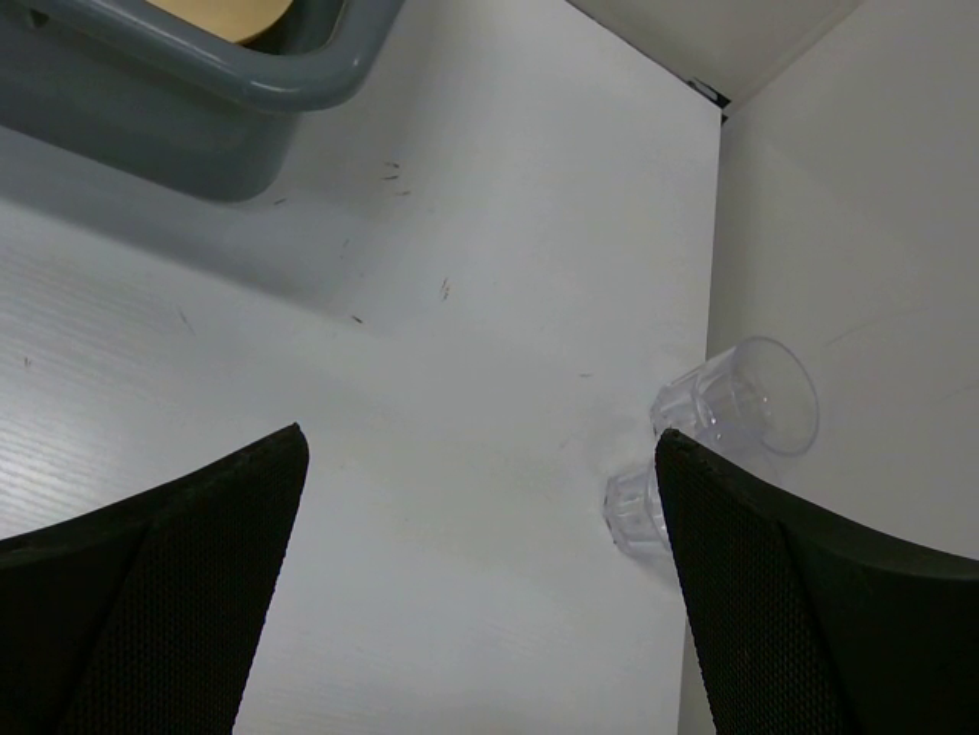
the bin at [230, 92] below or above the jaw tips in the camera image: above
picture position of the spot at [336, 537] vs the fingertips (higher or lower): lower
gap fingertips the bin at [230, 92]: 0.186 m
